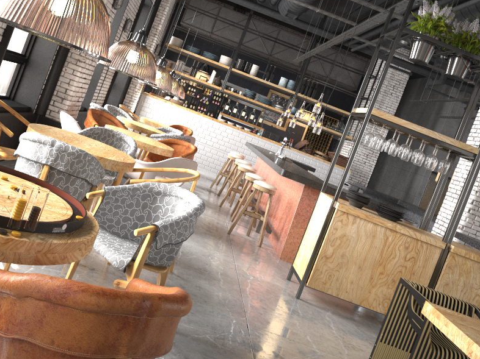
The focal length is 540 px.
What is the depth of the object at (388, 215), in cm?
562.8
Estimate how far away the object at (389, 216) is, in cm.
562.9
